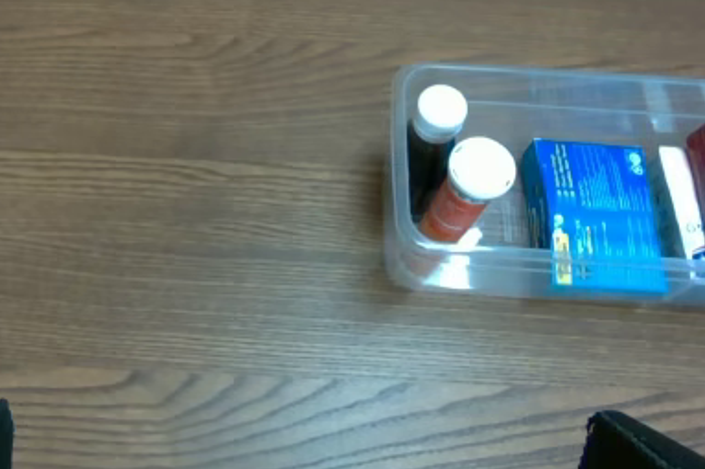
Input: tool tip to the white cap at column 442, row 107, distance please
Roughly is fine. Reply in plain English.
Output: 0.29 m in a straight line.
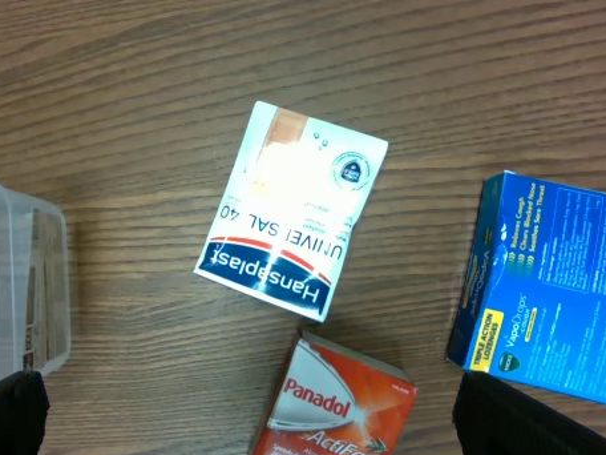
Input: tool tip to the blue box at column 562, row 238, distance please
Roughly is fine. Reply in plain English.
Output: 0.22 m in a straight line.
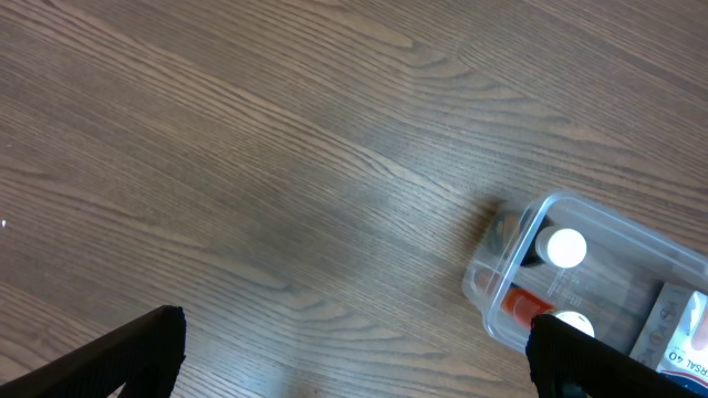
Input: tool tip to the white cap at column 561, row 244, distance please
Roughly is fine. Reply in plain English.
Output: 0.23 m in a straight line.
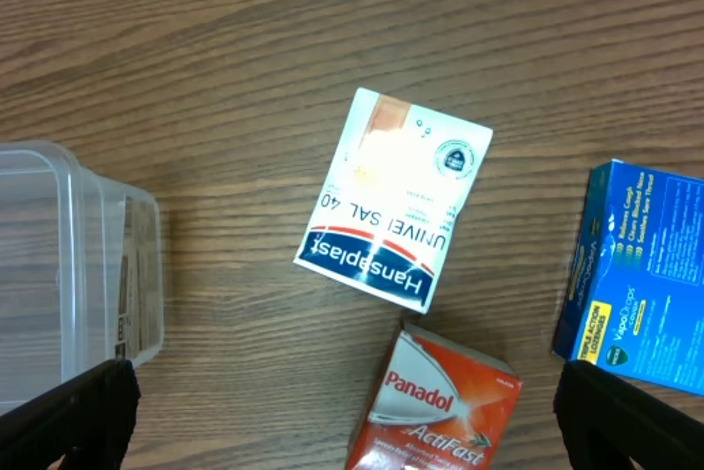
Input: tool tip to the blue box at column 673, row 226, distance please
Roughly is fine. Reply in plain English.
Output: 0.23 m in a straight line.
